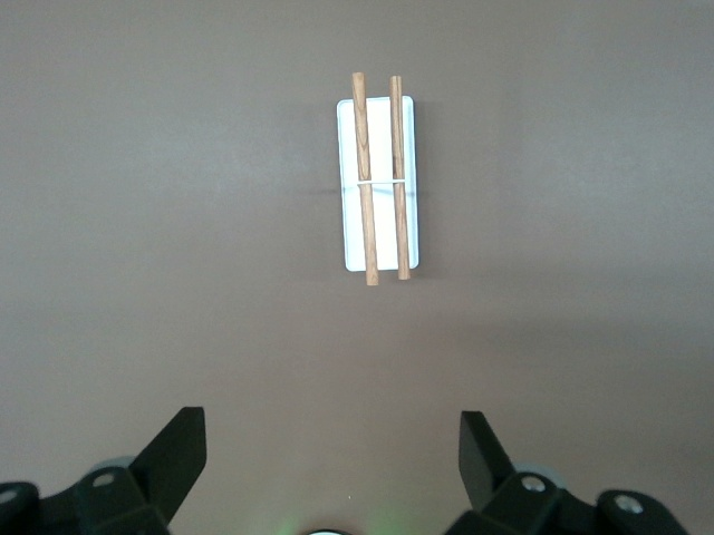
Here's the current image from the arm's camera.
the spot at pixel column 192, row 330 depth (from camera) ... 0.664 m
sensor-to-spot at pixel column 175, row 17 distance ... 0.597 m
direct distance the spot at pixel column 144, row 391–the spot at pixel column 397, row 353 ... 0.405 m
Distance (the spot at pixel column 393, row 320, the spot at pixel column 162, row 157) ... 0.415 m
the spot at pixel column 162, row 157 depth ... 0.627 m
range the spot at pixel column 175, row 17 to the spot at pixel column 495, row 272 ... 0.579 m
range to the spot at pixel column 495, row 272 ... 0.632 m
